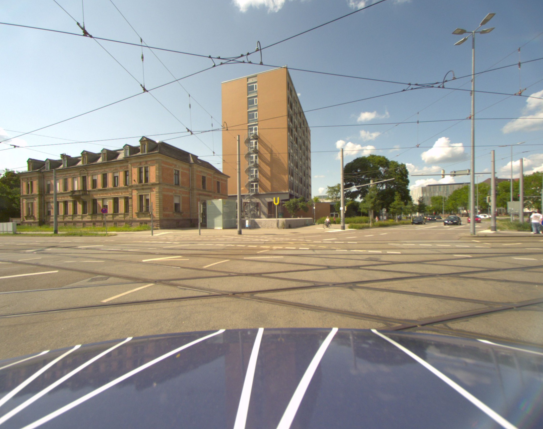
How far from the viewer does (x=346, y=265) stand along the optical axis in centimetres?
799

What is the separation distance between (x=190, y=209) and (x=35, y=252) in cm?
2591

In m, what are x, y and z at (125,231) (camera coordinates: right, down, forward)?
(-18.44, 2.11, 26.68)

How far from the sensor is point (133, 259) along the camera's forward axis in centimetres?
879

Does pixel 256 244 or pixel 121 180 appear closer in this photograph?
pixel 256 244

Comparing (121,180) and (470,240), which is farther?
(121,180)

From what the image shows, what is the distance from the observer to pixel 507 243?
1345cm

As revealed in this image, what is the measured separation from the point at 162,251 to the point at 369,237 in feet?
57.1

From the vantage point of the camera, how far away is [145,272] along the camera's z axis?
6.74 metres

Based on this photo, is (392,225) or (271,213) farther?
(271,213)

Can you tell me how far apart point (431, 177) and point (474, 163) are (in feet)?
26.5

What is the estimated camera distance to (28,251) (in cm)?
1160

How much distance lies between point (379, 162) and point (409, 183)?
9.78 metres

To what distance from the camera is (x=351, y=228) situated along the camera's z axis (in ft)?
105

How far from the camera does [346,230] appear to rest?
3181 centimetres

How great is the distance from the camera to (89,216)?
36103 millimetres

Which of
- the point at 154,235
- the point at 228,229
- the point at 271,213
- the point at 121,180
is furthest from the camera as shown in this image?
the point at 271,213

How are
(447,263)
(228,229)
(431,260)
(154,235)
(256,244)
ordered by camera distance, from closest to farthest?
(447,263) < (431,260) < (256,244) < (154,235) < (228,229)

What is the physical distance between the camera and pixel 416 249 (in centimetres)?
1158

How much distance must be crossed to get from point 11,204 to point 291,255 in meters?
68.3

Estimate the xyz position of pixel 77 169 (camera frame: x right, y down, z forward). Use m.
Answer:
(-34.43, -7.83, 37.22)

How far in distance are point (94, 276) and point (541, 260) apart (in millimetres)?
15319

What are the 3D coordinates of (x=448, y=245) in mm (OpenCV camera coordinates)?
(9989, 1771, 12870)
